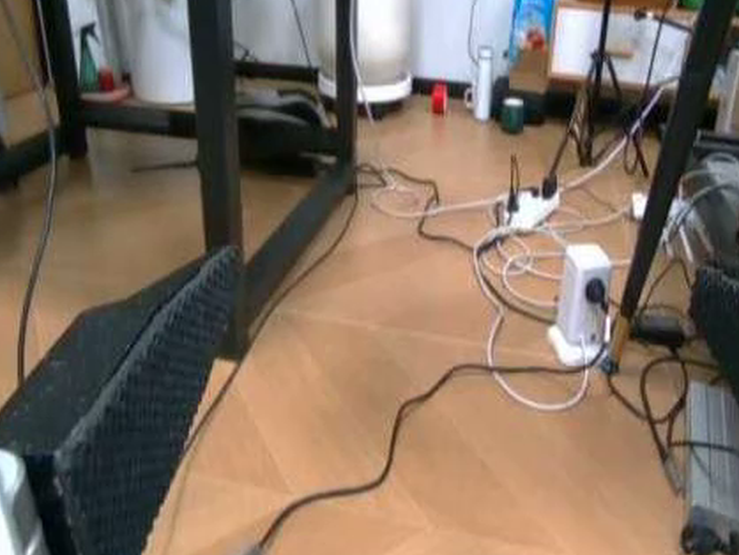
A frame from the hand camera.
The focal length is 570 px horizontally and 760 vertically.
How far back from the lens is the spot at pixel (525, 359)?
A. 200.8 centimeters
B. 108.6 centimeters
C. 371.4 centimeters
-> B.
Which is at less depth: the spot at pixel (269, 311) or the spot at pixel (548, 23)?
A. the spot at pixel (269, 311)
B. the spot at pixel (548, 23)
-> A.
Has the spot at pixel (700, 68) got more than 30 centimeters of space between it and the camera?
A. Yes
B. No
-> A.
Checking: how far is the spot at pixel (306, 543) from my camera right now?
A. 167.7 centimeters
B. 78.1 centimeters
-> B.
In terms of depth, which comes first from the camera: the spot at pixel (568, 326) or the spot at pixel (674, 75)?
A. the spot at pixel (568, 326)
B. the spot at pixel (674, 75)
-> A.
